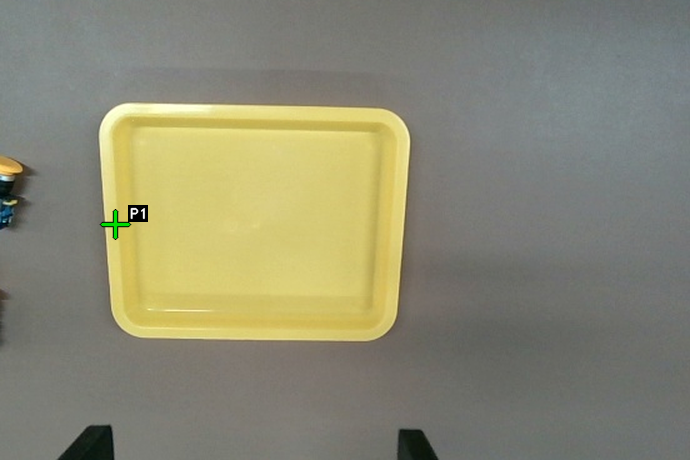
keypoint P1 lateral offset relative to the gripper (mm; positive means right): -182
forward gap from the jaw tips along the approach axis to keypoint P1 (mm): 383
